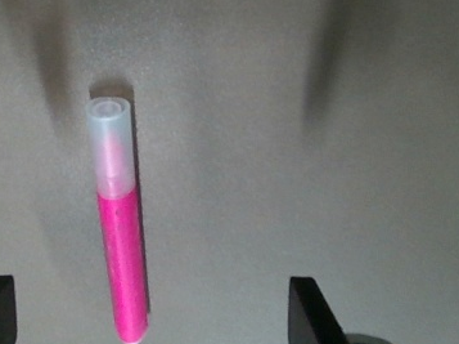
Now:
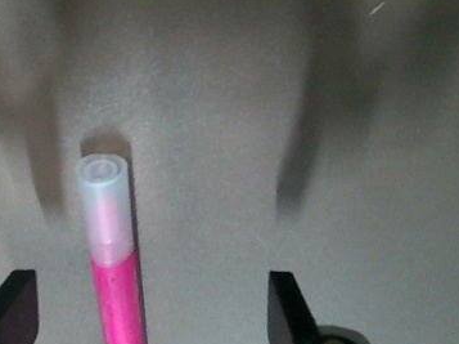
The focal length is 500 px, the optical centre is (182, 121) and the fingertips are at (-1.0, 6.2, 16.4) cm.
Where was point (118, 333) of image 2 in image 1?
[121, 266]
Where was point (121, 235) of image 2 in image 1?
[124, 169]
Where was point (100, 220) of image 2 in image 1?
[106, 154]
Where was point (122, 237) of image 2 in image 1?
[126, 171]
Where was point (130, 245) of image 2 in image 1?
[132, 180]
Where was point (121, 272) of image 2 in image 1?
[124, 205]
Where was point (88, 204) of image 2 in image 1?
[95, 138]
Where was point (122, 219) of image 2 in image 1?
[126, 154]
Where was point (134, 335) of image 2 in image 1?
[135, 270]
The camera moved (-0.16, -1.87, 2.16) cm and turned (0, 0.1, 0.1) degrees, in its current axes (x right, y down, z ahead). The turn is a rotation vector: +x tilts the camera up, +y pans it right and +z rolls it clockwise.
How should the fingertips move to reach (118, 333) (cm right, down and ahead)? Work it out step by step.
In image 1: (121, 266)
Lens distortion: small
Without the rotation = (121, 266) rotated by (0, -0.1, -0.1) degrees = (120, 266)
Disparity in y = 266 - 333 = -67 px
Pixels from centre = 266 - 121 = 145 px
Depth = (focal length * move down - pixels from centre * move ahead) / disparity = (500 * (-1.87) - 145 * 2.16) / (-67) = (-935 - 313.2) / (-67) = -1248.2 / (-67) = 18.6 cm
Right of the camera = (x - centre x) * depth / focal length = (118 - 182) * 18.6 / 500 = -2.4 cm
Down from the camera = (y - centre y) * depth / focal length = (333 - 121) * 18.6 / 500 = 7.9 cm
From the fingertips = (right, down, depth) - fingertips = (-2.4, 7.9, 18.6) - (-1.0, 6.2, 16.4) = (-1.4, 1.7, 2.2) cm
Is that point where the fingertips would close? no
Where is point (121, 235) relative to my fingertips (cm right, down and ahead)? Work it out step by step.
In image 1: (124, 169)
Lens distortion: small
Without the rotation = (124, 169) rotated by (0, -0.1, -0.1) degrees = (123, 169)
Disparity in y = 169 - 235 = -66 px
Pixels from centre = 169 - 121 = 48 px
Depth = (focal length * move down - pixels from centre * move ahead) / disparity = (500 * (-1.87) - 48 * 2.16) / (-66) = (-935 - 103.68) / (-66) = -1038.68 / (-66) = 15.7 cm
Right of the camera = (x - centre x) * depth / focal length = (121 - 182) * 15.7 / 500 = -1.9 cm
Down from the camera = (y - centre y) * depth / focal length = (235 - 121) * 15.7 / 500 = 3.6 cm
From the fingertips = (right, down, depth) - fingertips = (-1.9, 3.6, 15.7) - (-1.0, 6.2, 16.4) = (-0.9, -2.6, -0.7) cm
Is that point where the fingertips would close? no
